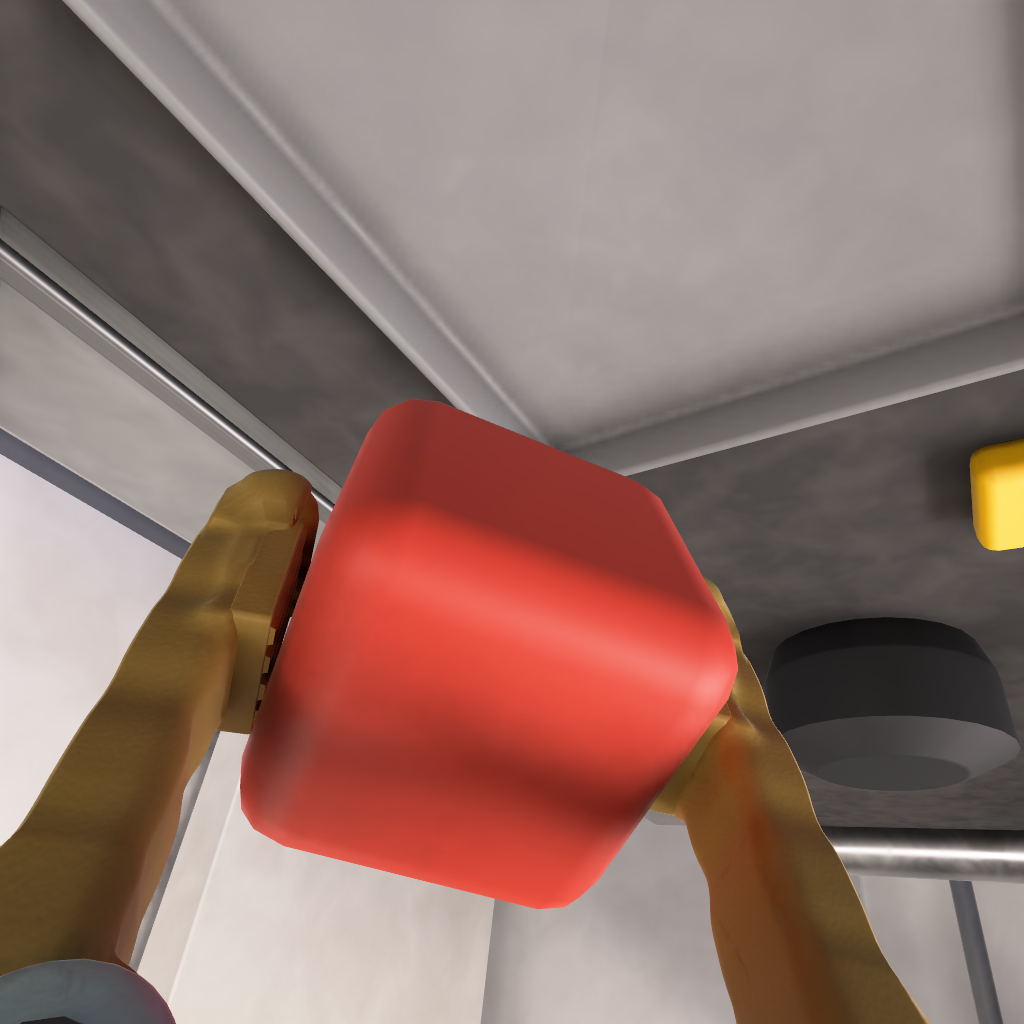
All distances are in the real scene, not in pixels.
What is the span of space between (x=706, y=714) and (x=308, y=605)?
0.053 m

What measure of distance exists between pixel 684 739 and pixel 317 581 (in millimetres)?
52

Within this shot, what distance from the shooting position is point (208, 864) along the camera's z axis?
2.103 m

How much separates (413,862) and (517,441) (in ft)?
0.223

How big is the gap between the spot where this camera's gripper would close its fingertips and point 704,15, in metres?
0.229

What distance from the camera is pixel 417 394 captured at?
0.432 metres

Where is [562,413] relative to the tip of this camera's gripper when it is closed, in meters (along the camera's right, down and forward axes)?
(0.038, -0.075, 0.284)

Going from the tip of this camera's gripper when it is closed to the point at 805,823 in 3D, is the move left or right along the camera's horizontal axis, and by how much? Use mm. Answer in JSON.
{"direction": "right", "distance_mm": 45}

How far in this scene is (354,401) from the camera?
17.49 inches

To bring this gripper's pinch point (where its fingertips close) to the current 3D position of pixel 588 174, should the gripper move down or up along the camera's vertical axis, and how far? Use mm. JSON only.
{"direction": "up", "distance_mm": 159}

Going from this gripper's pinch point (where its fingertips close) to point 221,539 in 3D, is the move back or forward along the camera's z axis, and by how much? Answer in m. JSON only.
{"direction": "back", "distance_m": 0.027}

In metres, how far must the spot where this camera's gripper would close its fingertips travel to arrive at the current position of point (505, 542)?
0.051

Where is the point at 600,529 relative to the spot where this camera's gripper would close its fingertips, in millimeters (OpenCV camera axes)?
(20, -13, -34)

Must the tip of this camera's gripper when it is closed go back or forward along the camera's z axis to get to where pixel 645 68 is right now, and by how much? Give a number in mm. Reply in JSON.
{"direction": "forward", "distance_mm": 122}

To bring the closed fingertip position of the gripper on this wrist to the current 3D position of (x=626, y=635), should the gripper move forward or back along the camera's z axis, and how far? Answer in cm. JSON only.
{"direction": "back", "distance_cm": 4.9}

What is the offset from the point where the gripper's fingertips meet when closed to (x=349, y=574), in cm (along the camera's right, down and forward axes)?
(-1.2, -0.8, -5.5)

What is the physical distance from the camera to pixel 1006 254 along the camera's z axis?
0.301 m

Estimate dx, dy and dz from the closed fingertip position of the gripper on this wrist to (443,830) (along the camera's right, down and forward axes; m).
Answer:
(-0.003, 0.029, -0.038)

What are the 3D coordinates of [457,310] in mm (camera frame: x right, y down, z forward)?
(-29, -106, 362)

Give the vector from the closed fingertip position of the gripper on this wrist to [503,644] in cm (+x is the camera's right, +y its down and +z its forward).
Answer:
(0.6, 0.1, -5.2)
